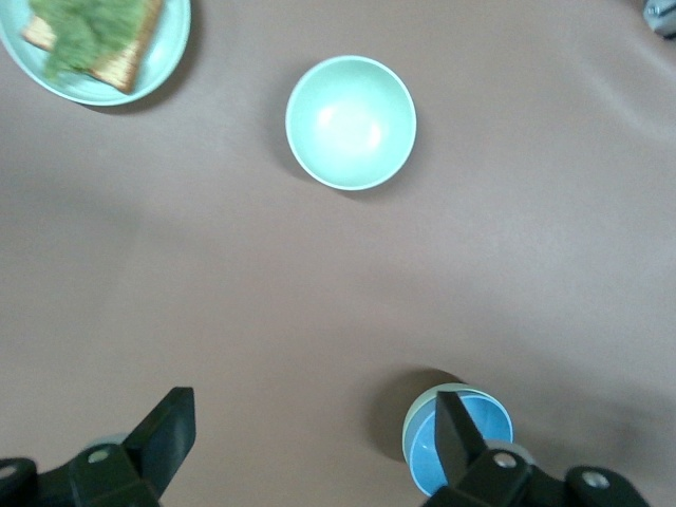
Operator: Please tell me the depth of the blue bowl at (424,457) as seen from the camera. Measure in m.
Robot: Roughly 0.508 meters
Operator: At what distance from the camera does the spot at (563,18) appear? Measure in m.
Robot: Roughly 0.468 meters
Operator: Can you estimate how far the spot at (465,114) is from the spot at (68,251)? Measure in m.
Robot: Roughly 0.500 meters
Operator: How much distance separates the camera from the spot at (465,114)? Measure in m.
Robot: Roughly 0.481 meters
